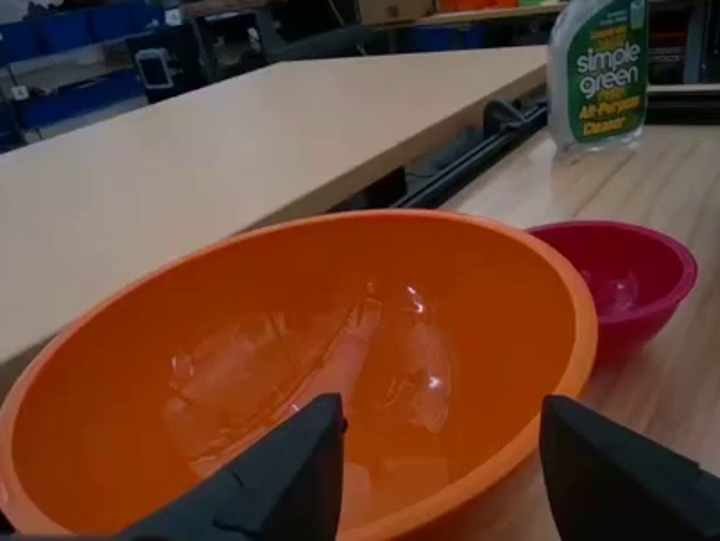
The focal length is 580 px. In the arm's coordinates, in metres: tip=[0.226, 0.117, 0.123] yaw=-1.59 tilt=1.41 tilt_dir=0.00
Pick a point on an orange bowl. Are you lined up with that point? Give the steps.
Orange bowl: pixel (416, 310)
Where the gripper would land if lowered vertically: below the picture
Error right in the picture ≈ -0.013 m
Error up in the picture ≈ 0.180 m
Picture right, in the arm's axes = (cos(yaw), sin(yaw)) = (cos(-1.59), sin(-1.59)) = (-0.019, -1.000)
Picture up, in the arm's axes = (-sin(yaw), cos(yaw)) = (1.000, -0.019)
Move = error right × picture right + error up × picture up = -0.013 × (-0.019, -1.000) + 0.180 × (1.000, -0.019) = (0.180, 0.010) m
Goal = tip + move = (0.226, 0.117) + (0.180, 0.010) = (0.406, 0.127) m
Distance to move = √(0.180² + 0.010²) = 0.180 m
Lined up (within 0.02 m)? 0.180 ≥ 0.02, so no
